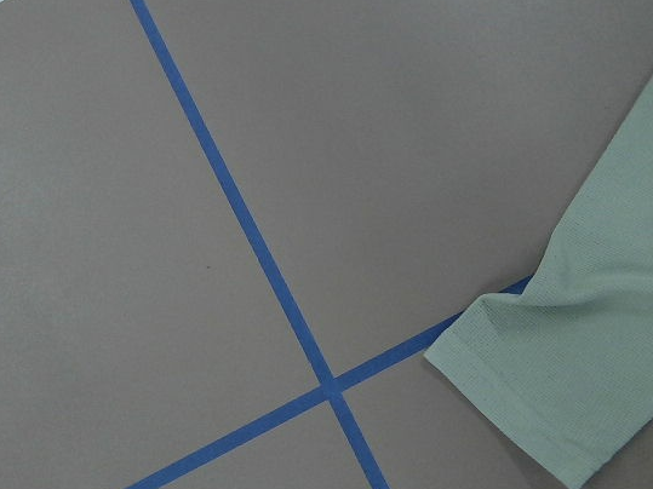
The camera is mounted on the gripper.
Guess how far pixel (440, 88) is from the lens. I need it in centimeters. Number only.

40

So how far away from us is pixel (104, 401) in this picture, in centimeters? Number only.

39

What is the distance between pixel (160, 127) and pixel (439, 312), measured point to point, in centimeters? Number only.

24

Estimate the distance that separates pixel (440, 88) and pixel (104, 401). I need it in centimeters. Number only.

32

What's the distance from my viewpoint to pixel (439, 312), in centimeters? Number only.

38

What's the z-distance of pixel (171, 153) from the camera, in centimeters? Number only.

41

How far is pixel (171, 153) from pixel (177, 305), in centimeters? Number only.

11

